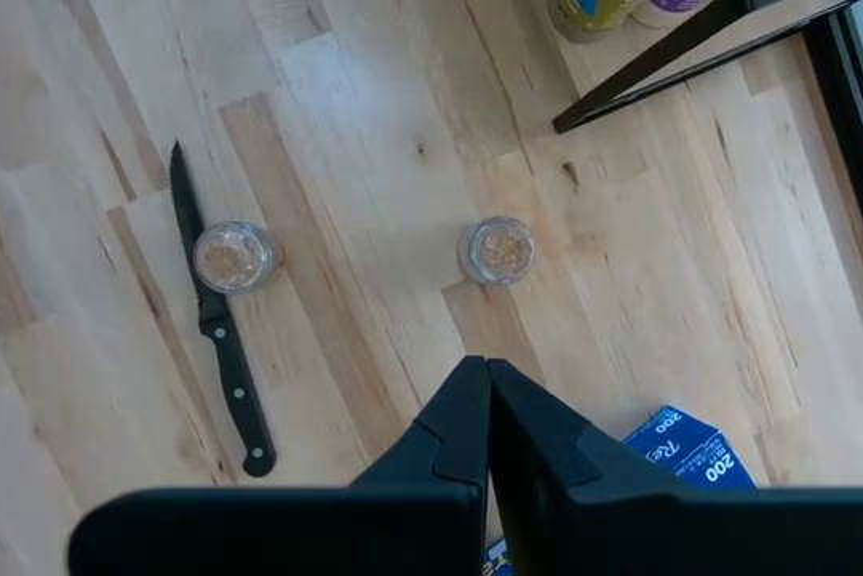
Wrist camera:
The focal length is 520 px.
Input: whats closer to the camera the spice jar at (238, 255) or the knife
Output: spice jar
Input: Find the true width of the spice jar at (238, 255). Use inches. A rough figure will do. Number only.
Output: 2
